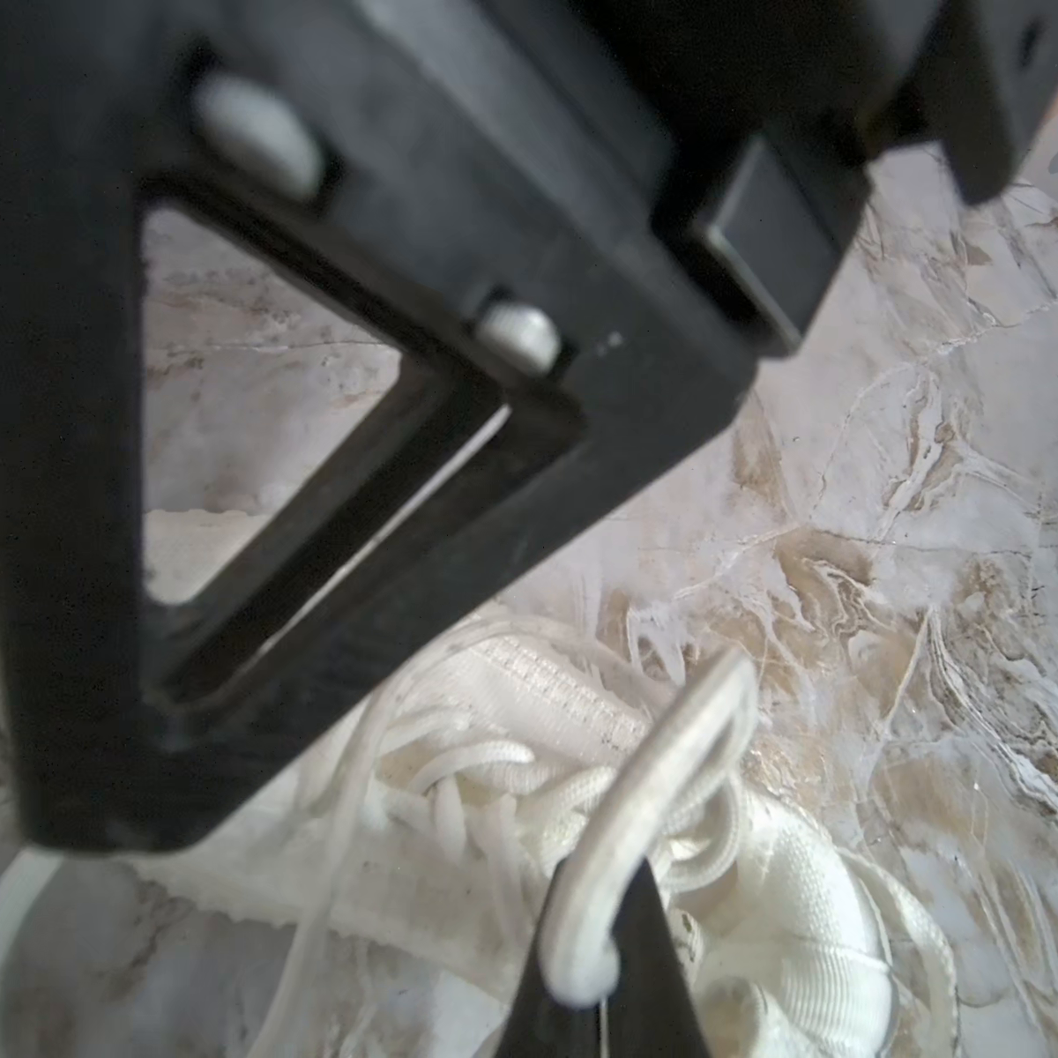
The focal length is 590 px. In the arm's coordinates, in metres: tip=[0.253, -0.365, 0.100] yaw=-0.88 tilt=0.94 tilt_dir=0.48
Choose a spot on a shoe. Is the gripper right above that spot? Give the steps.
Shoe: pixel (492, 765)
Where the gripper would land: (520, 873)
Gap right in the picture ≈ -0.016 m
Gap up in the picture ≈ 0.020 m
Picture right, in the arm's axes = (cos(yaw), sin(yaw)) = (cos(-0.88), sin(-0.88)) = (0.637, -0.771)
Picture up, in the arm's axes = (-sin(yaw), cos(yaw)) = (0.771, 0.637)
Move = gap right × picture right + gap up × picture up = -0.016 × (0.637, -0.771) + 0.020 × (0.771, 0.637) = (0.005, 0.025) m
Goal = tip + move = (0.253, -0.365) + (0.005, 0.025) = (0.258, -0.340) m
Length of the move = √(0.005² + 0.025²) = 0.025 m
Lined up (within 0.02 m)? 0.025 ≥ 0.02, so no
